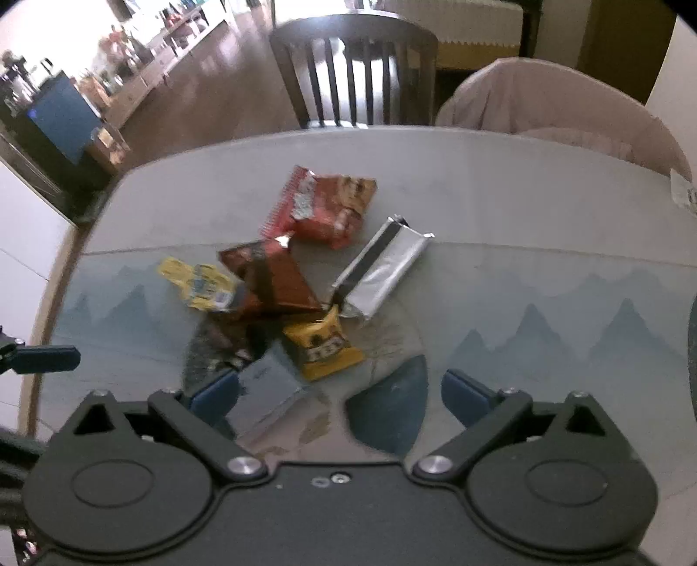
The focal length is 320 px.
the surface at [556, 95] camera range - 0.408 metres
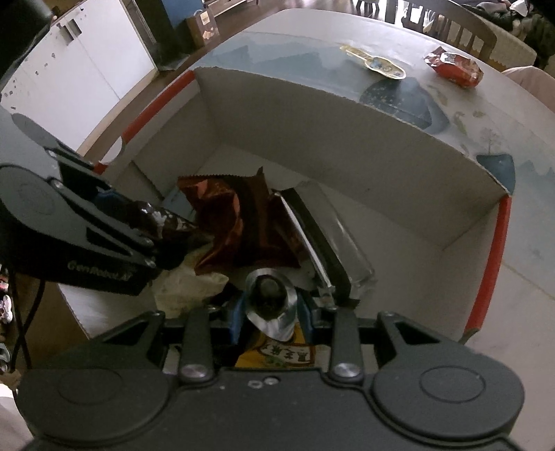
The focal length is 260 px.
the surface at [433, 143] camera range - 0.133 metres
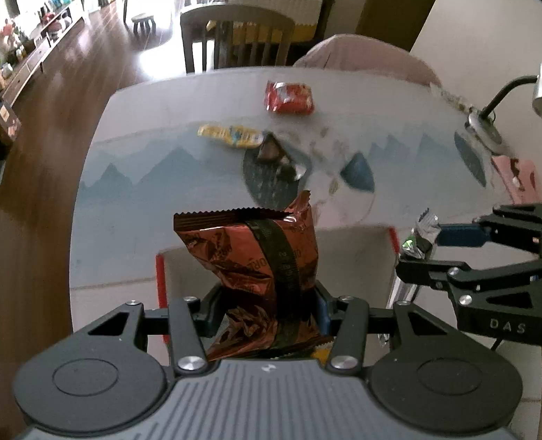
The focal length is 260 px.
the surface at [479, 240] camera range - 0.148 metres
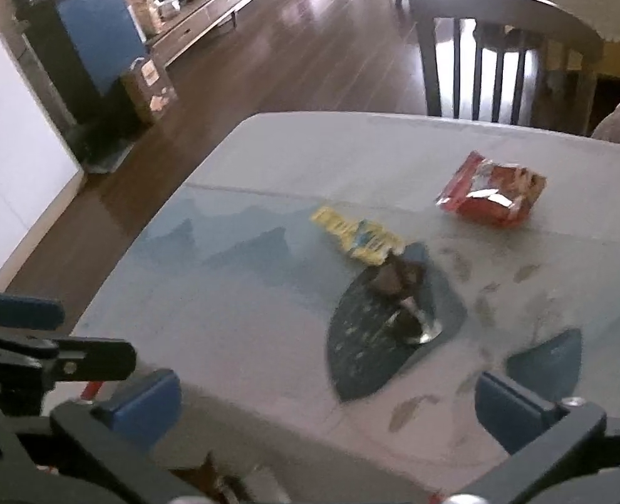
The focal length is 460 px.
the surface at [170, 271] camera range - 0.559 metres
